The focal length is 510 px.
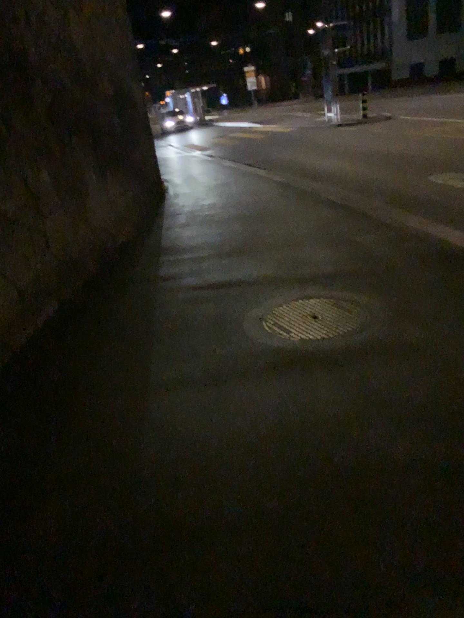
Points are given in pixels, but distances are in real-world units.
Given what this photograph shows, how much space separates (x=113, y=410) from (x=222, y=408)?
586 millimetres

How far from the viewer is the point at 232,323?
11.7ft

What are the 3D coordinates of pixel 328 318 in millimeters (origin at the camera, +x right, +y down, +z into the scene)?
(669, 112, 3465)

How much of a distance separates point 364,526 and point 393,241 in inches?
143

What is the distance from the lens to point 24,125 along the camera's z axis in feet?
13.1

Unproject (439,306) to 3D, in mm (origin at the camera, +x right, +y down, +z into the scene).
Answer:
(1432, 30, 3471)

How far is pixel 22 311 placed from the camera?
367 centimetres

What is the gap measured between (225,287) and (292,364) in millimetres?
1472

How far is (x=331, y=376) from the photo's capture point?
2.76 meters

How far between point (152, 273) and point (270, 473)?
307 centimetres

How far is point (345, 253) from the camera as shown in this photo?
4.75 m

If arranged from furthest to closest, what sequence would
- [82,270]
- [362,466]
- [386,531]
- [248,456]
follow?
1. [82,270]
2. [248,456]
3. [362,466]
4. [386,531]

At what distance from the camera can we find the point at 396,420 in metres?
2.31

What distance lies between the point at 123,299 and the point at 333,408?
2.34 meters

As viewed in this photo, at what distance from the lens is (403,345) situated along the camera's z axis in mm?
2992

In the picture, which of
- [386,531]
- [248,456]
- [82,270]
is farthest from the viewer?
[82,270]

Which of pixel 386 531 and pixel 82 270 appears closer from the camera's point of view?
pixel 386 531

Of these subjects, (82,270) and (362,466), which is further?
(82,270)

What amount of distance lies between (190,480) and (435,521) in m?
0.94

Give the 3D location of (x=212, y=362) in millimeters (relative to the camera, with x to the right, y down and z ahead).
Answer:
(-110, 362, 3057)

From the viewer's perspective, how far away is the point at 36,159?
4168 mm

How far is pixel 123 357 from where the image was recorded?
3258 mm
